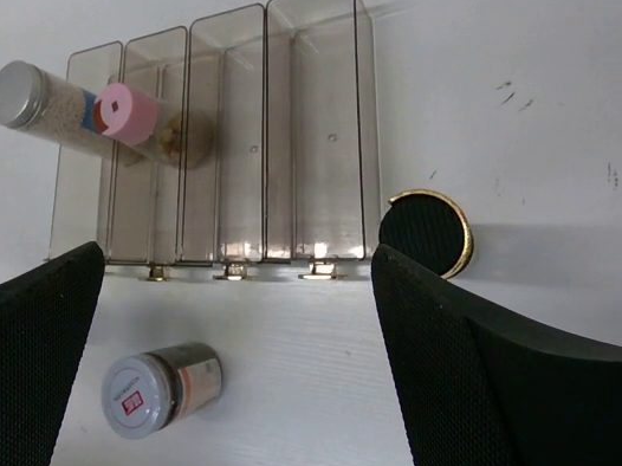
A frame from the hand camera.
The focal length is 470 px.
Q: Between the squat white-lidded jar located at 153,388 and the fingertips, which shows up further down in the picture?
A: The squat white-lidded jar located at 153,388.
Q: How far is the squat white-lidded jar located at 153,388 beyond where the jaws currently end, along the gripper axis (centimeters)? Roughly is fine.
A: Roughly 3 cm.
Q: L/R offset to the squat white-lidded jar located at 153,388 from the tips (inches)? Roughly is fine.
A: 3 in left.
